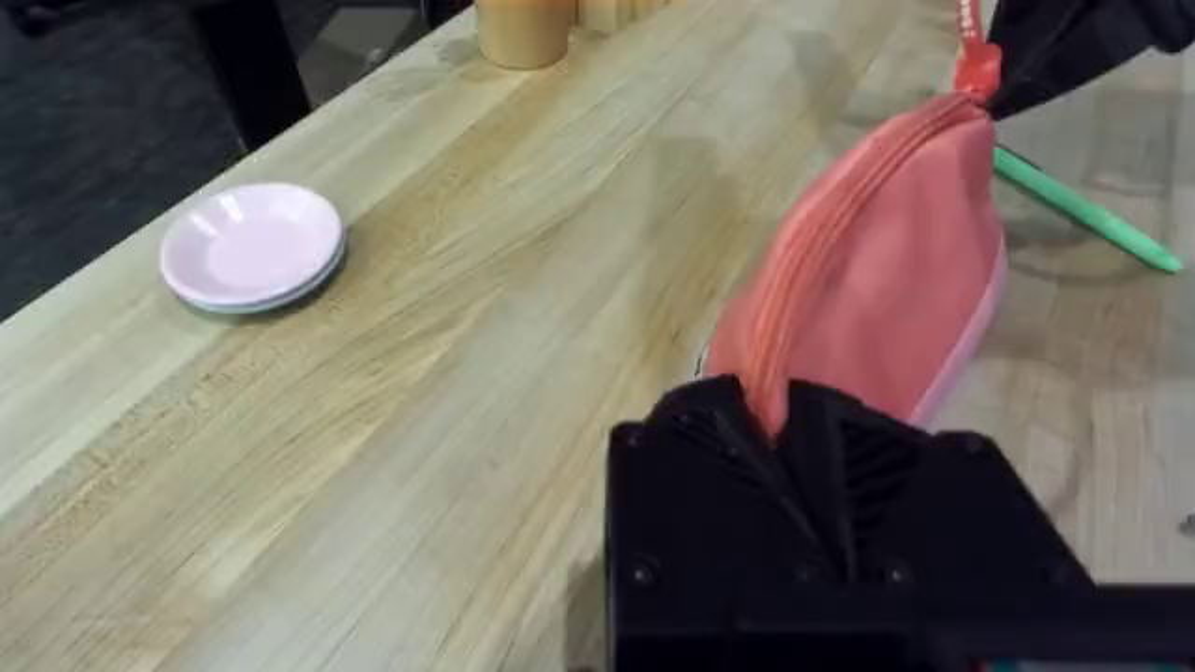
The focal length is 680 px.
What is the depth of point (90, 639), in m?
0.224
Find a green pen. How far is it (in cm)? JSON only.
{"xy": [1093, 211], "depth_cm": 35.4}
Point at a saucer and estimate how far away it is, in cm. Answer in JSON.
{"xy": [253, 245], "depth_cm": 32.5}
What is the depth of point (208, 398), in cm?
28.2
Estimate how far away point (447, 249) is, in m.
0.339
